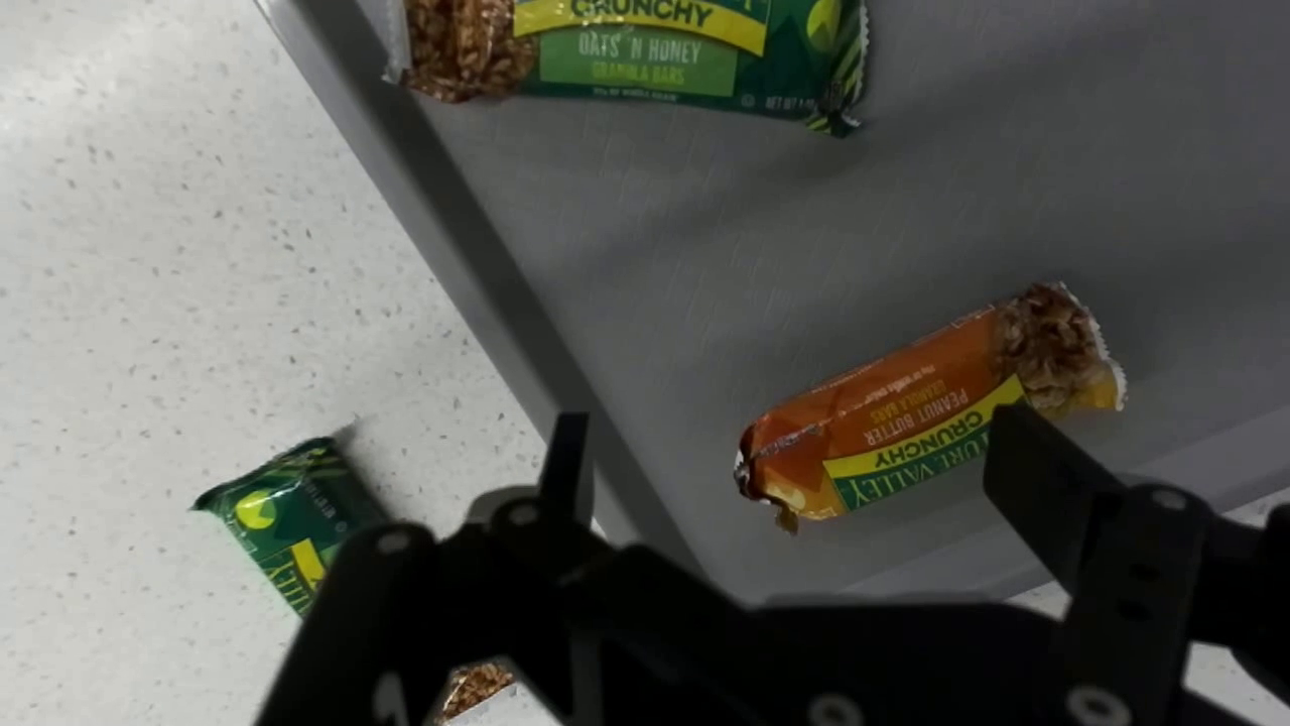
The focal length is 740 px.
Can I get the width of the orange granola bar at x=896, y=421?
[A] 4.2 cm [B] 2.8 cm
[A] 4.2 cm
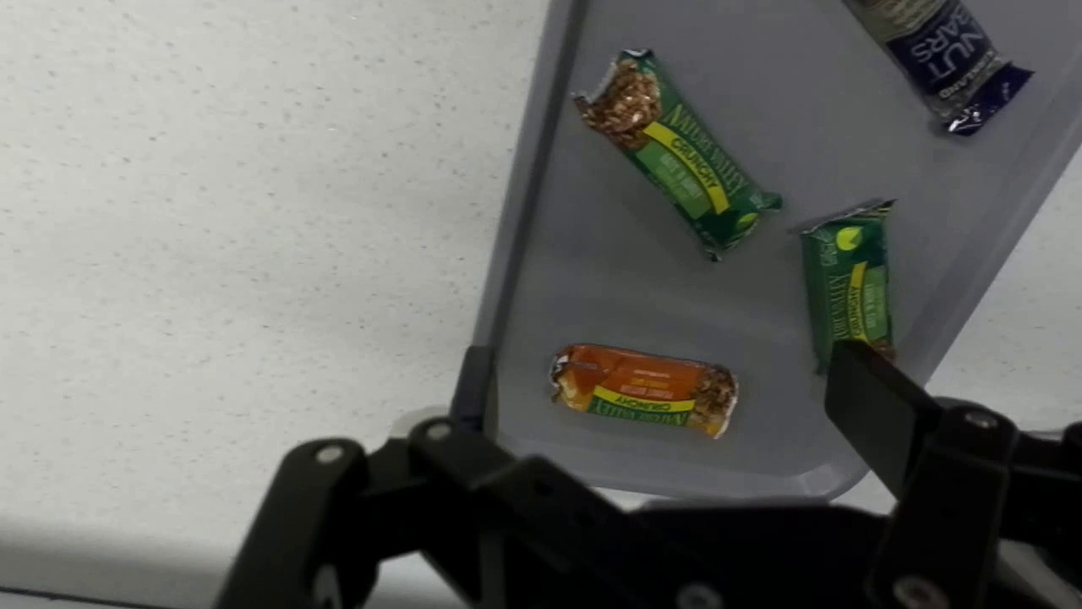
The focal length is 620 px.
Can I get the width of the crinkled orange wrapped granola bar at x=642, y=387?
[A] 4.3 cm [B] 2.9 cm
[A] 4.3 cm
